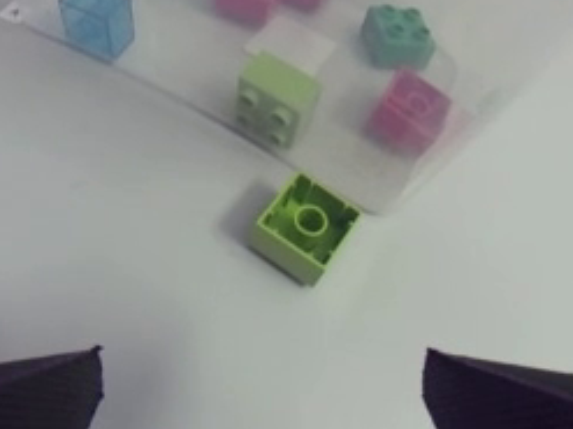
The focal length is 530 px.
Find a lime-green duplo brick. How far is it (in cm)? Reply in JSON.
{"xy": [302, 228], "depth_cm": 21.6}
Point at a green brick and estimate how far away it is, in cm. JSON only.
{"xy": [395, 31], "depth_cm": 14.6}
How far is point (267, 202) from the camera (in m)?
0.229
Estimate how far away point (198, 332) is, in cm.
19.7
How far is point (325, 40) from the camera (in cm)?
16.5
